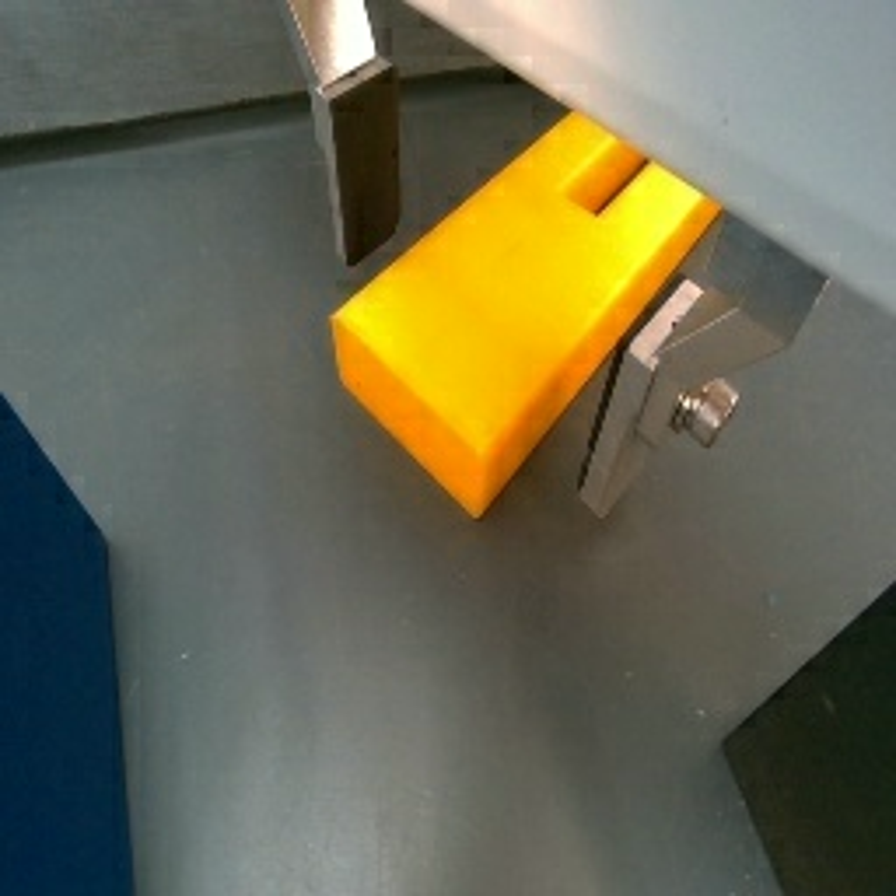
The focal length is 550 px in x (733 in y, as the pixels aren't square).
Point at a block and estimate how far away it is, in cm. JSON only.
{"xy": [474, 344], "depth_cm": 13.8}
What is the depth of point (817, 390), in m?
0.158
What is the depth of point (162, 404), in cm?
15.4
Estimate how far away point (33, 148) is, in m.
0.209
